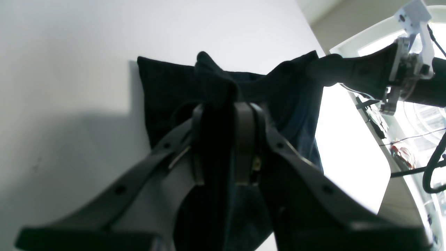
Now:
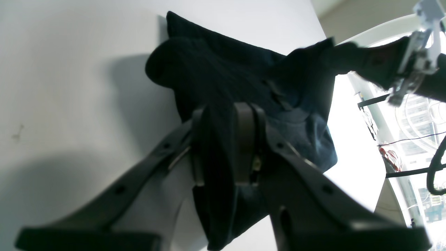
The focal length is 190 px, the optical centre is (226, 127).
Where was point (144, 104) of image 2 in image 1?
[142, 129]
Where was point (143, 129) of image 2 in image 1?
[141, 151]
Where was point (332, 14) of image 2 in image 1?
[330, 14]
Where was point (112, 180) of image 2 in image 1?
hidden
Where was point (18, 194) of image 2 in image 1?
[38, 215]
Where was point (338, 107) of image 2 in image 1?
[335, 111]
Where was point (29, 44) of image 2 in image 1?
[42, 87]
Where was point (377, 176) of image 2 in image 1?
[382, 177]
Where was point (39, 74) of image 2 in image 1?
[52, 112]
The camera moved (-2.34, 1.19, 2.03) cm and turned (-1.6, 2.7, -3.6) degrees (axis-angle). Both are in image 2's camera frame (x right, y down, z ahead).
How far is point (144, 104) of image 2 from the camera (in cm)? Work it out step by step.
Match in image 1: (142, 129)
Lens distortion: small
Without the rotation = (142, 129) rotated by (1.6, -2.7, 3.6) degrees = (131, 118)
Parallax in y = 118 - 104 = 14 px
Pixels from centre = 118 - 127 = -9 px
Depth = (focal length · move down - pixels from centre · move ahead) / parallax = (190 · 1.19 - (-9) · 2.03) / 14 = (226.1 - (-18.27)) / 14 = 244.37 / 14 = 17.5 cm
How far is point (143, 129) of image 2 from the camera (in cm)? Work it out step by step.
Match in image 1: (141, 151)
Lens distortion: small
Without the rotation = (141, 151) rotated by (1.6, -2.7, 3.6) degrees = (129, 140)
Parallax in x = 129 - 143 = -14 px
Pixels from centre = 129 - 226 = -97 px
Depth = (focal length · move right - pixels from centre · move ahead) / parallax = (190 · (-2.34) - (-97) · 2.03) / (-14) = (-444.6 - (-196.91)) / (-14) = -247.69 / (-14) = 17.7 cm
